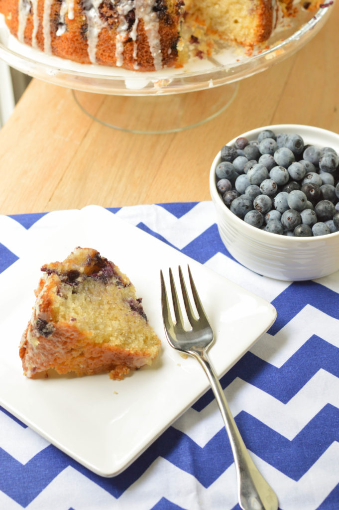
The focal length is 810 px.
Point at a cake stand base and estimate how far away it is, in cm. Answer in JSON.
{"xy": [156, 109], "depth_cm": 74.1}
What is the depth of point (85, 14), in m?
0.650
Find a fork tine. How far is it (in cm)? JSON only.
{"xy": [165, 305], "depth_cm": 54.0}
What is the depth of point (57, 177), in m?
0.684
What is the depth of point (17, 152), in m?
0.707
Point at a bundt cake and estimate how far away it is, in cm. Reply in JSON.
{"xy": [86, 320], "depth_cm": 50.8}
